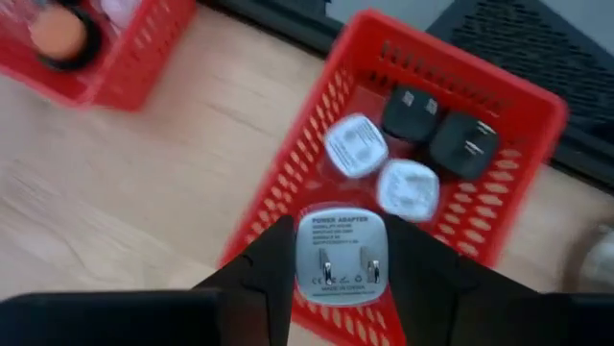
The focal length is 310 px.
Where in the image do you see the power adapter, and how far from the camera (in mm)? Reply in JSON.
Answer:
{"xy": [340, 257], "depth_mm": 91}

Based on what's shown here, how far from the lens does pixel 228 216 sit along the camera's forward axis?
7.89 inches

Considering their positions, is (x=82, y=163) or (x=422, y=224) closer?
(x=422, y=224)

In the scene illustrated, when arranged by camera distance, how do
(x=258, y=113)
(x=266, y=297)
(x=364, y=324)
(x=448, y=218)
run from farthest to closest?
(x=258, y=113) → (x=448, y=218) → (x=364, y=324) → (x=266, y=297)

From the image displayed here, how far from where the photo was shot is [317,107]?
15.3 cm

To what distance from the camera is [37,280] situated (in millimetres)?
201

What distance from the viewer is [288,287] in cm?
8.3

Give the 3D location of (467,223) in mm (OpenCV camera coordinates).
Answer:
(84, 25, 165)

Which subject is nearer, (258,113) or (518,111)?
(518,111)

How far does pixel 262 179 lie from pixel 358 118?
7.4 cm

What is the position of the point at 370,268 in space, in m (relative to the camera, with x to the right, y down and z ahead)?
(0.018, 0.027, 0.092)

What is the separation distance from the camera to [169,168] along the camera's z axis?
0.206 metres

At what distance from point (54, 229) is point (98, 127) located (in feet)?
0.239

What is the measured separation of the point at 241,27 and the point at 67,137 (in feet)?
0.462

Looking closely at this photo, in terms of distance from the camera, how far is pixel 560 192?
0.635 ft

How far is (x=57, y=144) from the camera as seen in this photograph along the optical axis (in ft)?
0.690

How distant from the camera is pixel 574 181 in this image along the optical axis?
194 millimetres

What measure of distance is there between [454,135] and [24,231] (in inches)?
10.77
